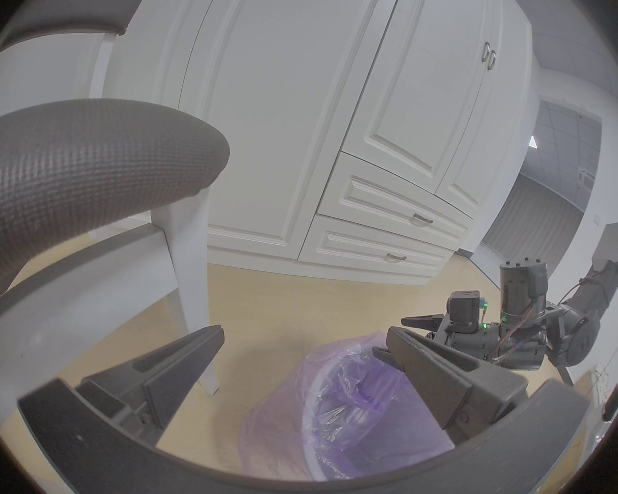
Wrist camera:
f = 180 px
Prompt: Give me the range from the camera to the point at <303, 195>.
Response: 47.4 centimetres

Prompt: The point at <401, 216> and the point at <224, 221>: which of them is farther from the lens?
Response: The point at <401, 216>

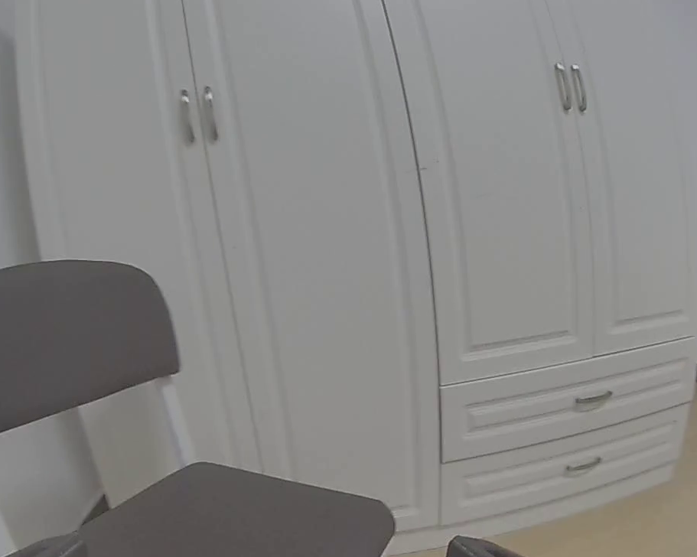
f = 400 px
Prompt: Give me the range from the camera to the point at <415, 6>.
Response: 77.1 centimetres

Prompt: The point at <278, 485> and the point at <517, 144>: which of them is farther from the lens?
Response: The point at <517, 144>

